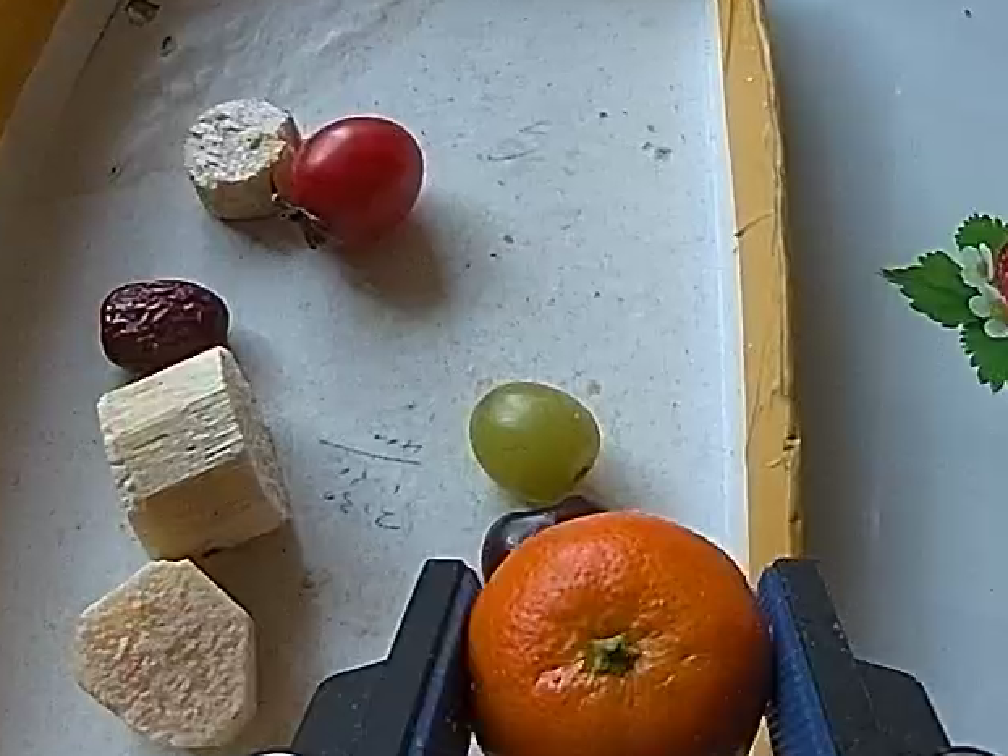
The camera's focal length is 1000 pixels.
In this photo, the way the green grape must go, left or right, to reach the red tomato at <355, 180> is left.
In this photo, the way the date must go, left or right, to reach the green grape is right.
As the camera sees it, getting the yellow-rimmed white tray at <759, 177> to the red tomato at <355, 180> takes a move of 9.1cm left, 0.2cm down and 0.9cm back.
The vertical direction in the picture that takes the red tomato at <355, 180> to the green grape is down.
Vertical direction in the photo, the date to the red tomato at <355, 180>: up.
